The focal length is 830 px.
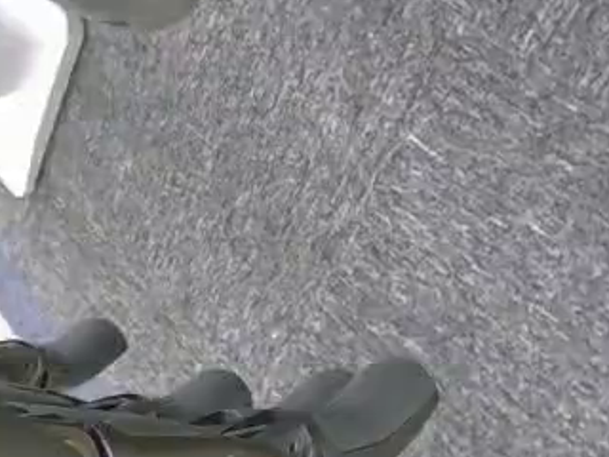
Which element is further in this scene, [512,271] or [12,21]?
[12,21]

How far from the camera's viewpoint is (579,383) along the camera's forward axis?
80.9cm

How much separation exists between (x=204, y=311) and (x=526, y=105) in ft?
1.708

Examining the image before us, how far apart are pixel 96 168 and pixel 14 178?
0.218 m

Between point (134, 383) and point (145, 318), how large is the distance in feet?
0.360

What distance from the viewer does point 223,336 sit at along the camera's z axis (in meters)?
1.103

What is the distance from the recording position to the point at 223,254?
3.554ft

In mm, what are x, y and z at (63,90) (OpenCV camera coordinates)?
(-380, -218, 1257)

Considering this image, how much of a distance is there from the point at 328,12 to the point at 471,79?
0.191m

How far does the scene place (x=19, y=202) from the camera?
138.6 cm

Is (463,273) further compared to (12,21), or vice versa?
(12,21)

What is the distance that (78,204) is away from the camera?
4.170 ft

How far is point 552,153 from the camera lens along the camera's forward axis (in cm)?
79.1

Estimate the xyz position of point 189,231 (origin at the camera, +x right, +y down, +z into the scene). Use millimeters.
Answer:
(-160, 3, 1121)

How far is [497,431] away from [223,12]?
0.580 m

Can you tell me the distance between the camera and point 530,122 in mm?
800

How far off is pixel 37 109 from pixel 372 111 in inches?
24.83

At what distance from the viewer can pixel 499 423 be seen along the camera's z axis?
866mm

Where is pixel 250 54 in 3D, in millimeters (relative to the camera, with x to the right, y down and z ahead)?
(-68, -215, 1005)

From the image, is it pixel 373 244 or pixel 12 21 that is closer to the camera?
pixel 373 244

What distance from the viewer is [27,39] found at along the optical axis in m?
1.257
